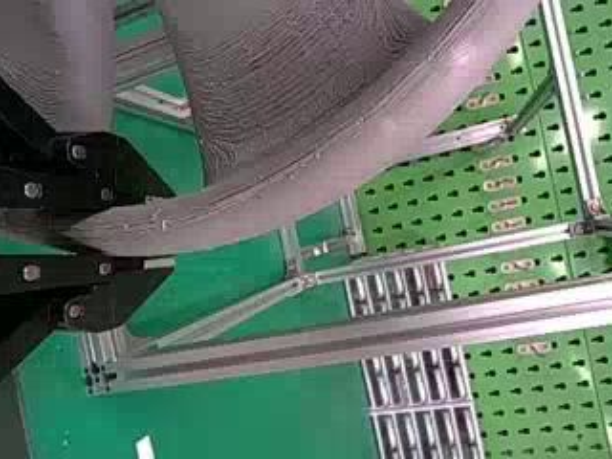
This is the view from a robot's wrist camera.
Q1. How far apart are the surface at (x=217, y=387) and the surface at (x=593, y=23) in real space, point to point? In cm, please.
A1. Roughly 103.7 cm.

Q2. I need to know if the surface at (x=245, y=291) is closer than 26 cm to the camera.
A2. No

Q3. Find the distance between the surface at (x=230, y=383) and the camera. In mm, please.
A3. I'd estimate 405 mm.

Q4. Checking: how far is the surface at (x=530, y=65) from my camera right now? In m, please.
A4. The camera is 0.896 m from the surface at (x=530, y=65).

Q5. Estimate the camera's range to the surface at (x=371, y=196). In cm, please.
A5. Somewhere near 103.2 cm.

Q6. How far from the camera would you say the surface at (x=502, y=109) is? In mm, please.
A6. Maybe 917 mm.

